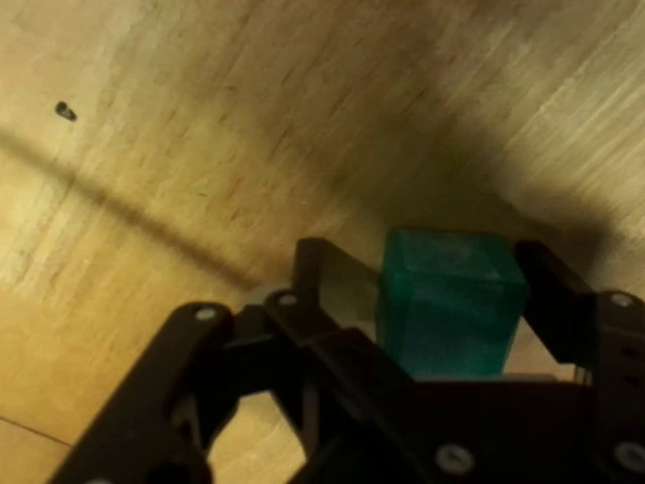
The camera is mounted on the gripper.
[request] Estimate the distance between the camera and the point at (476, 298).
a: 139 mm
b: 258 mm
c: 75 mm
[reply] a
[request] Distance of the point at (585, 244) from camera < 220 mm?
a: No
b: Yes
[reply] b
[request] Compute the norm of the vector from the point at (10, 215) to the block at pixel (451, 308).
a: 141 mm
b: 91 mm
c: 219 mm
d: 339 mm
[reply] a
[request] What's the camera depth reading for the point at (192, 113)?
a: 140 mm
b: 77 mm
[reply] a
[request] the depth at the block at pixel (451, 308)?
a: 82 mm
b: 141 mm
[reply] b
